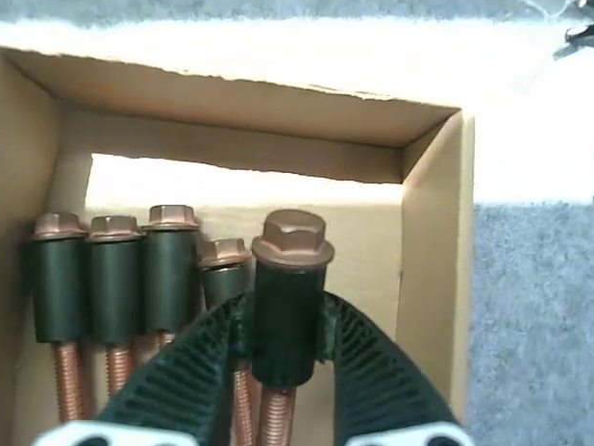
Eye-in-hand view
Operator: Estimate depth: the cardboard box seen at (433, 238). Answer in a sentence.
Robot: The depth is 154 mm.
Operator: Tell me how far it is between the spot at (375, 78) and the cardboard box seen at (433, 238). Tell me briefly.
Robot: About 83 mm.
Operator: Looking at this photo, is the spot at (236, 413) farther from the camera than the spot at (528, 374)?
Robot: Nope
